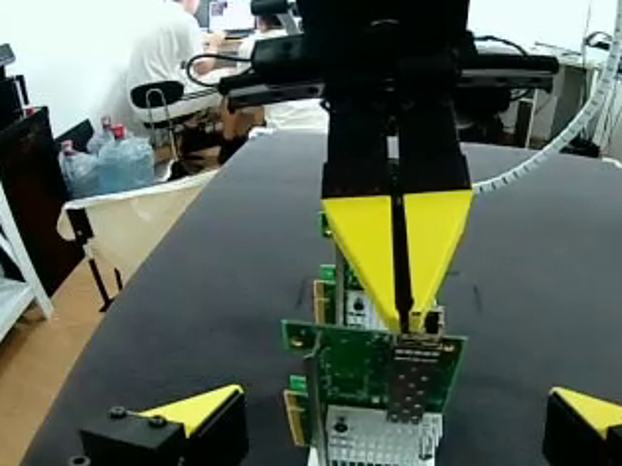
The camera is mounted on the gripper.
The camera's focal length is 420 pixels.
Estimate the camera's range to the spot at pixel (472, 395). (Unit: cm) Depth: 27.3 cm.
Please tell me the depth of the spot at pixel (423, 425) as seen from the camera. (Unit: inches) About 6.1 in from the camera.
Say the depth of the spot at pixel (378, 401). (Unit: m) Maybe 0.152 m.
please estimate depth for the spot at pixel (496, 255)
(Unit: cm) Around 41.5 cm.
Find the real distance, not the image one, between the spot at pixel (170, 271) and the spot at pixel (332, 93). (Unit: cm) I'd say 31.0 cm.
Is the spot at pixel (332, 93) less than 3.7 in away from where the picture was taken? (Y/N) N.
